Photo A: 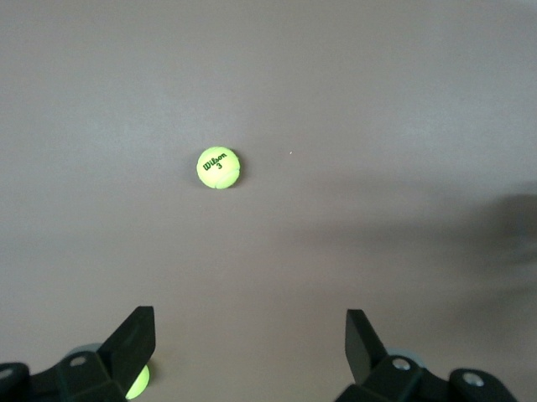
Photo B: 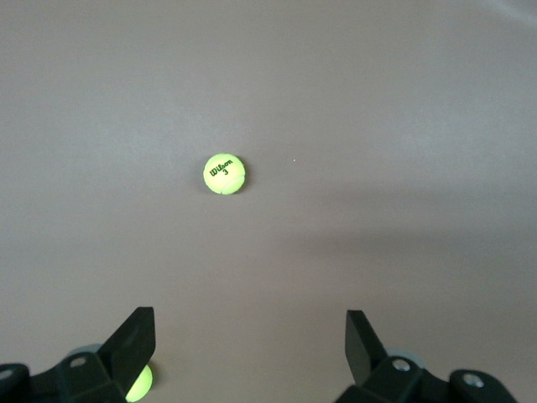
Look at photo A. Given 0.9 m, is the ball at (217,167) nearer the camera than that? Yep.
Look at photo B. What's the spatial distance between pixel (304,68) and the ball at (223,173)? The straight-line distance between pixel (304,68) and the ball at (223,173) is 0.233 m.
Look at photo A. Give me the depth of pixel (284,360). The depth of pixel (284,360) is 0.618 m.
